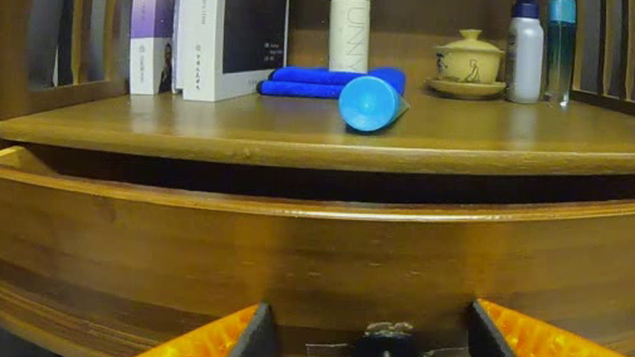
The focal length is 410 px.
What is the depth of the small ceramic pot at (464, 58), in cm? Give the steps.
True size: about 6.8 cm
Edges: (436, 55), (502, 55)
Size in the image = 502 - 436 = 66 px
Distance = focal length * true size / size in the image = 410 * 6.8 / 66 = 42.2 cm
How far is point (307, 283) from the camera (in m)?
0.139
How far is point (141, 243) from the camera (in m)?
0.137
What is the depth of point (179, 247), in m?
0.137
